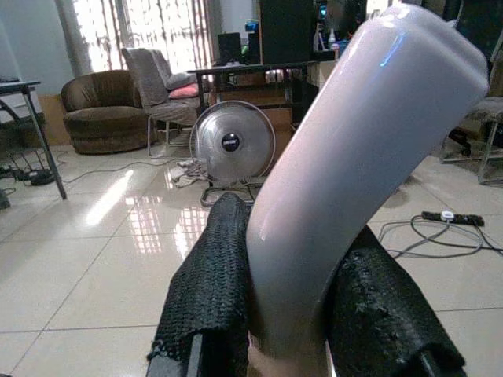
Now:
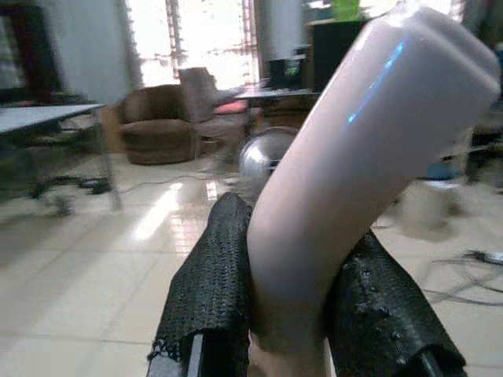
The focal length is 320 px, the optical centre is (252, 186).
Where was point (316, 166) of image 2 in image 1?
moved
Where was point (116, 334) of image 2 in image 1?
[61, 322]
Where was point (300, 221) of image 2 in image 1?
moved
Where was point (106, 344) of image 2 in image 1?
[49, 333]
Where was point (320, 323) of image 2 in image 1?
on the gripper
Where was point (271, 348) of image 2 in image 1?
on the gripper
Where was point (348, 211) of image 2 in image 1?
on the gripper
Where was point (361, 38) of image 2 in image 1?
on the gripper
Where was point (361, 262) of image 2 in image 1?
on the gripper
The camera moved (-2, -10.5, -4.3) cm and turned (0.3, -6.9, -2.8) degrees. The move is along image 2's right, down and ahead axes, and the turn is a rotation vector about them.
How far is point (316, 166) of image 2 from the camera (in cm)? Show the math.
Match in image 1: it moved, so can't triangulate
Depth by eye ≈ 6.3 cm
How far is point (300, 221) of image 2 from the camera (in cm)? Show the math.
Match in image 1: it moved, so can't triangulate
Depth by eye ≈ 6.3 cm
